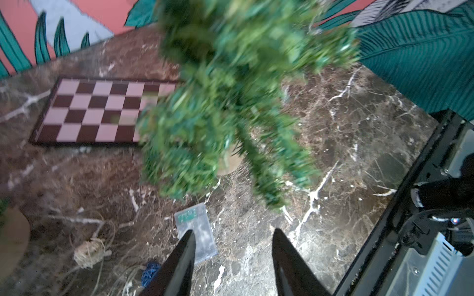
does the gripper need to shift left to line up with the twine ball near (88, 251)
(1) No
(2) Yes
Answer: 2
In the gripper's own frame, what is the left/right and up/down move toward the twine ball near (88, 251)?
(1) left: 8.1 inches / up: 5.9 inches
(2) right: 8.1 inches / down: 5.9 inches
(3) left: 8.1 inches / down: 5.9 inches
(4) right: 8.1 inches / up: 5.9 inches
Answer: 3
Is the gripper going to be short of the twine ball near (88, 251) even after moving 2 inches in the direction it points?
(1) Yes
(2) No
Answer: 1
